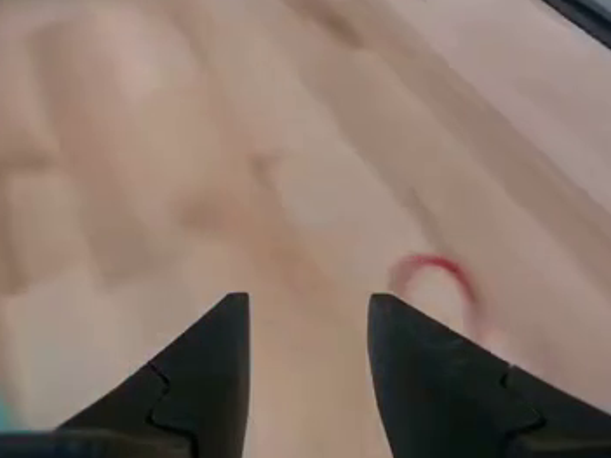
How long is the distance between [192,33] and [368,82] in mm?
114

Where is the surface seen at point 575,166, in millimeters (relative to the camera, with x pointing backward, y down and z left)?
(-253, -27, -116)

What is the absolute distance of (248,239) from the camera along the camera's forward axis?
0.812ft

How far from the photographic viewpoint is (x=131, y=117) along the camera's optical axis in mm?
296

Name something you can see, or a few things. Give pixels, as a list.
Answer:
- red band [437,279]

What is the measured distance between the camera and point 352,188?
25.8 centimetres

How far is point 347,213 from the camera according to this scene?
0.822 ft

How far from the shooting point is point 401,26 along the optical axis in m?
0.32

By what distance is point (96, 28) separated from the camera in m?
0.34

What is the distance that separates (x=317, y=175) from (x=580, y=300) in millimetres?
119

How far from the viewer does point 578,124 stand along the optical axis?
0.874 ft

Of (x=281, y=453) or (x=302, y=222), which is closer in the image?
(x=281, y=453)

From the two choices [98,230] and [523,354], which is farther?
[98,230]

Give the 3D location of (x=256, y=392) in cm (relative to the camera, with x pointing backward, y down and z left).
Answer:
(-20.9, 6.1, 1.9)

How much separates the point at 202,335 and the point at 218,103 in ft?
0.75

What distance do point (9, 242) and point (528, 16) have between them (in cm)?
29.2

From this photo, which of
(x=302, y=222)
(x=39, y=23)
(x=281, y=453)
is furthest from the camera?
(x=39, y=23)

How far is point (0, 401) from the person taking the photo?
0.21 m
